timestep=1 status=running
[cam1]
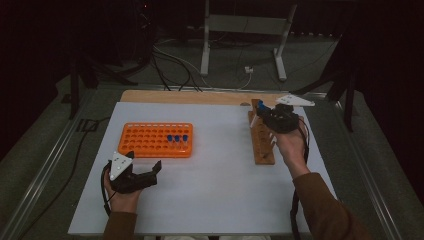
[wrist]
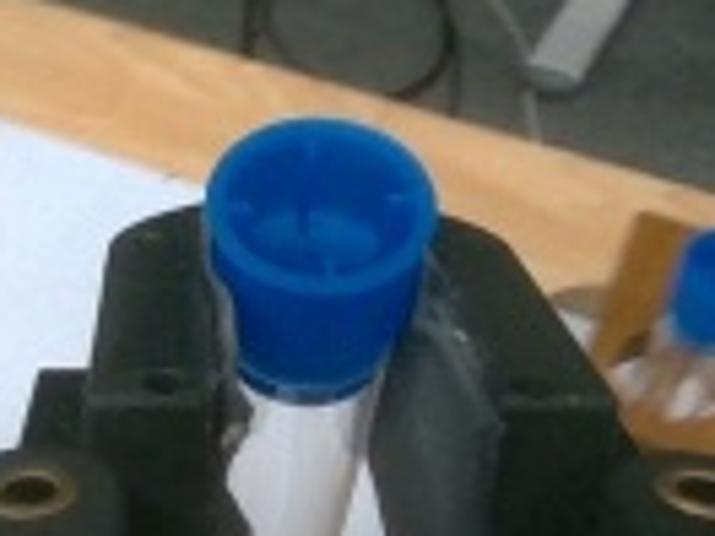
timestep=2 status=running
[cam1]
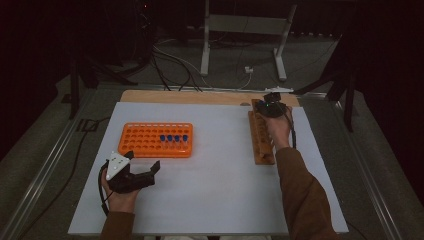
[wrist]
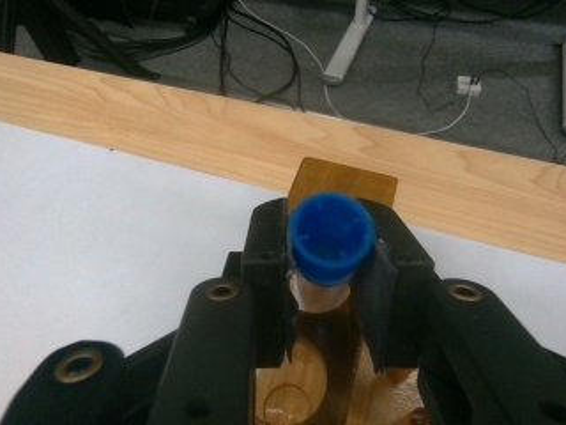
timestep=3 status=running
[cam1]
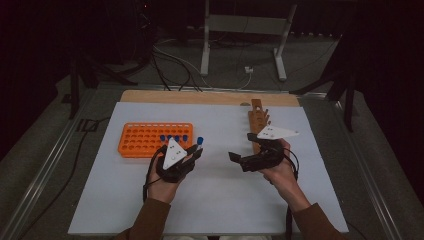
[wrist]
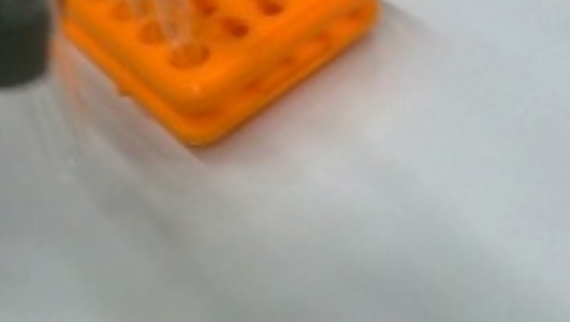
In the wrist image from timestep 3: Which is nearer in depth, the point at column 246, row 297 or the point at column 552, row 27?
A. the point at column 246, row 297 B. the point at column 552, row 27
A
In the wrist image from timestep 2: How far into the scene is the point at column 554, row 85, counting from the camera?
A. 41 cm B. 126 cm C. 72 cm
B
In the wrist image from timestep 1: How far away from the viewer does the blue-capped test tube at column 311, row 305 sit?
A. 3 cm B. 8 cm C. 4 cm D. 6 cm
B
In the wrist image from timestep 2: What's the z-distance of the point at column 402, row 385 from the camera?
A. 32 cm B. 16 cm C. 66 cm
B
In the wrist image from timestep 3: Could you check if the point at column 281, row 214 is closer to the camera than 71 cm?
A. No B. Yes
B
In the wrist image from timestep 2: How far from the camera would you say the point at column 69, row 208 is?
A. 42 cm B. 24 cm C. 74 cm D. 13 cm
B
